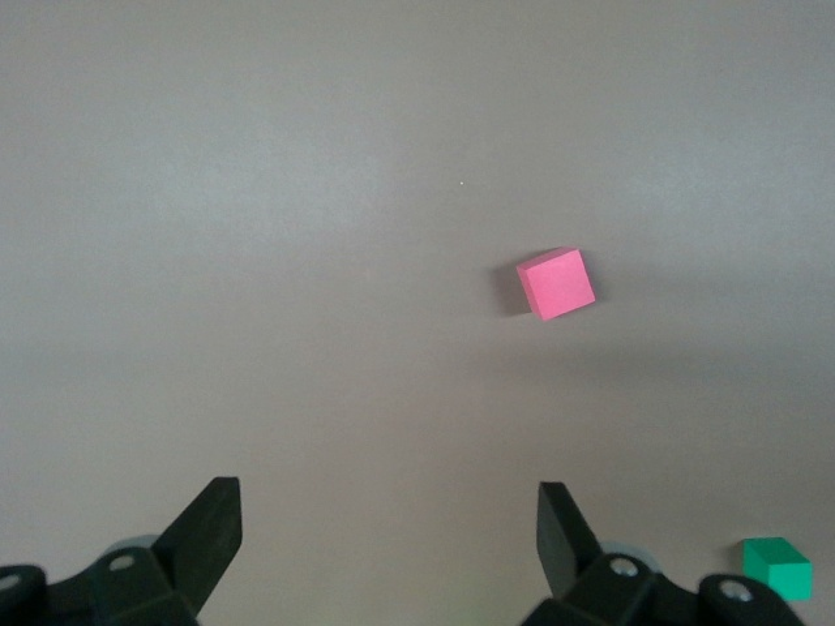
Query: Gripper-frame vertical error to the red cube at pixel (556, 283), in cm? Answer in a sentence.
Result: Relative to where the jaws point in the wrist view, the red cube at pixel (556, 283) is 6.6 centimeters up.
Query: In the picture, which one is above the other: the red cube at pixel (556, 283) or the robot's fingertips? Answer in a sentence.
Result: In the picture, the red cube at pixel (556, 283) is above the robot's fingertips.
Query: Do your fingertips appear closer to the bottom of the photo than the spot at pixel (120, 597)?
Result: No.
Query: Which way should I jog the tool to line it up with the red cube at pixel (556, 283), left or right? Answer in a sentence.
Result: The lateral correction needed for the red cube at pixel (556, 283) is to the right.
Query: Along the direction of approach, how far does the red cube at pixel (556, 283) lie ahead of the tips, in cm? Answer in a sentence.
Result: The fingertips would draw level with the red cube at pixel (556, 283) after a forward move of 37.5 centimeters.
